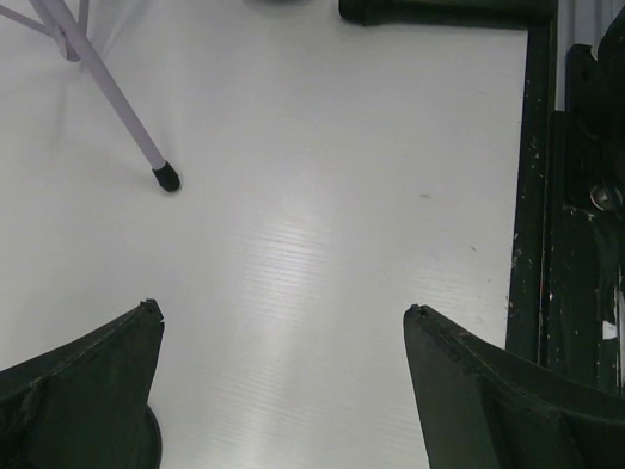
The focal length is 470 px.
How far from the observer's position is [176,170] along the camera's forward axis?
46.7 centimetres

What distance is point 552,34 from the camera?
1.779 ft

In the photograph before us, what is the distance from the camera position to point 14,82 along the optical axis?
510mm

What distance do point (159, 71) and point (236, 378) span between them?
34.3 cm

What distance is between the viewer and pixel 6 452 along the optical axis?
7.0 cm

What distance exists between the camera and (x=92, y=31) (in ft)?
1.77

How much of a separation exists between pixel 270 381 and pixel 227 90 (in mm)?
308

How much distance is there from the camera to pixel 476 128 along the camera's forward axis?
0.49m

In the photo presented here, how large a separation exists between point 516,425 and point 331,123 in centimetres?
44.2

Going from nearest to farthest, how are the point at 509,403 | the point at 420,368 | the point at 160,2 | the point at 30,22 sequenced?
the point at 509,403 → the point at 420,368 → the point at 30,22 → the point at 160,2

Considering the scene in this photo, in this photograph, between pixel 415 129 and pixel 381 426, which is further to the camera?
pixel 415 129

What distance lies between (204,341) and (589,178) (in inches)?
15.55

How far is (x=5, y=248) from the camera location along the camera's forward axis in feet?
1.42

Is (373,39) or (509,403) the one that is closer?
(509,403)

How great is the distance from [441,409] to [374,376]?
0.29 meters

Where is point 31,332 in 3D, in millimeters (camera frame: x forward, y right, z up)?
(400, -247, -86)

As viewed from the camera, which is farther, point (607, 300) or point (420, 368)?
point (607, 300)

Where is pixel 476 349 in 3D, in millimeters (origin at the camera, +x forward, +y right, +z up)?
(103, 36, -25)

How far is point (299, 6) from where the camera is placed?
555 millimetres

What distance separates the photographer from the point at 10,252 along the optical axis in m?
0.43

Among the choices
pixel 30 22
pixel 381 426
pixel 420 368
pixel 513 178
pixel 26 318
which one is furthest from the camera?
pixel 30 22

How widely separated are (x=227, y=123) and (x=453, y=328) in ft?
1.36

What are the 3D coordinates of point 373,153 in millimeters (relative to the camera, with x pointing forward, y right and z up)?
(476, 61, 81)
